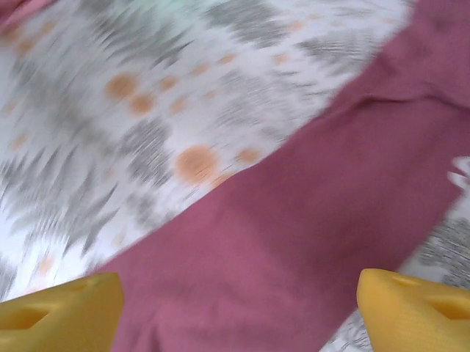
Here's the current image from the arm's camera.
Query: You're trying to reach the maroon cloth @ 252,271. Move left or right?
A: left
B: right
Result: B
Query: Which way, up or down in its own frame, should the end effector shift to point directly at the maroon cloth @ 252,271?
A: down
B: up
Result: A
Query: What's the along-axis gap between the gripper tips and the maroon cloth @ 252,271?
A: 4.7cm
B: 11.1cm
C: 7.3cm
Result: B
